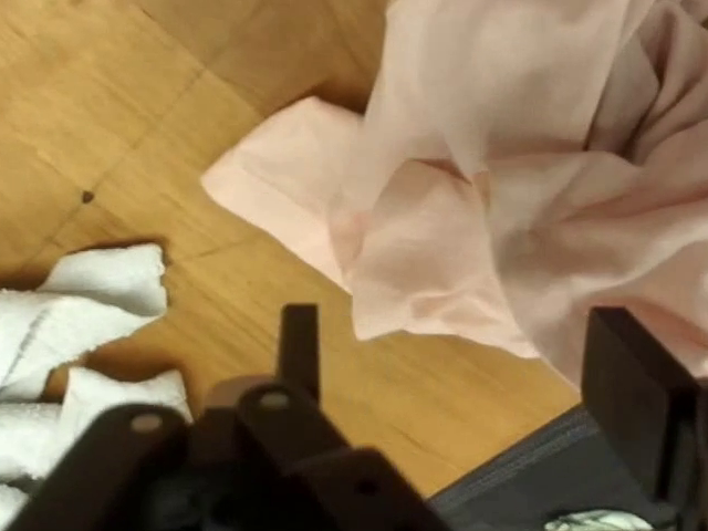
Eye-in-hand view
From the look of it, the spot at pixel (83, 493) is 9.9 cm from the camera.
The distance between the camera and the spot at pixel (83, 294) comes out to 35.4 cm.
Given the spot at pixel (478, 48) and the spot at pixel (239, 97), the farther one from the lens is the spot at pixel (239, 97).
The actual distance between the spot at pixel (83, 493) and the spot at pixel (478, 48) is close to 18.8 cm.
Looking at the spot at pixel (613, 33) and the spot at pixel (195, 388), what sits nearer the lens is the spot at pixel (613, 33).
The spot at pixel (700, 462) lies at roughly 11.5 cm from the camera.
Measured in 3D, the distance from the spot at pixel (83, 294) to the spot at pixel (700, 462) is 29.2 cm.
